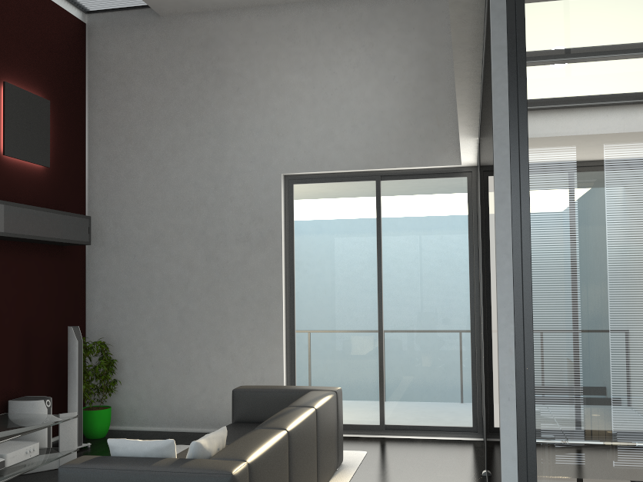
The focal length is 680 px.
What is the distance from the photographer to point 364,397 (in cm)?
693

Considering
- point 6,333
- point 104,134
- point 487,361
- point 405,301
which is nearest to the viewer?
point 487,361

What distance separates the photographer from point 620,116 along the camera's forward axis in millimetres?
2173

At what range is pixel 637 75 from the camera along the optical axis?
7.12 feet

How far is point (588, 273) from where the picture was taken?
2163mm

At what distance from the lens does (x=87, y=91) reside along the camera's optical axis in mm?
7706

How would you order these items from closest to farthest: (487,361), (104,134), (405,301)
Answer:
1. (487,361)
2. (405,301)
3. (104,134)

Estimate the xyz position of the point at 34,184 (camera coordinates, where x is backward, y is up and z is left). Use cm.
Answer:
(-675, 56, 281)

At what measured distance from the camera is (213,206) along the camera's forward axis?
7299 mm

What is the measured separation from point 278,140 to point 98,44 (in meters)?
2.39

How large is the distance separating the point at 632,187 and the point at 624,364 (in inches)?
22.1

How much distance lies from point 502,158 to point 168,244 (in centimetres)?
562

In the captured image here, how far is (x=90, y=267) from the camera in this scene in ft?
24.8

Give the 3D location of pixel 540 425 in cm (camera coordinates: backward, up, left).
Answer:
(-217, -59, -70)

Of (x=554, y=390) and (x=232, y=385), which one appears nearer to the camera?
(x=554, y=390)

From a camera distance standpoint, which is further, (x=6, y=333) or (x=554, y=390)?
(x=6, y=333)

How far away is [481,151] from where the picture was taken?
4508 mm

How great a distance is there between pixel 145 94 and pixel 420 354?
4073 millimetres

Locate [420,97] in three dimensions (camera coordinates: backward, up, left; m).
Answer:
(-6.90, 1.45, -1.00)

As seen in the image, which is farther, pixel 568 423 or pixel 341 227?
pixel 341 227

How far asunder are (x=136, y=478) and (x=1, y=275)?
3705 mm

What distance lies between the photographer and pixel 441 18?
272 inches

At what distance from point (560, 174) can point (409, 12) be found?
17.1 ft
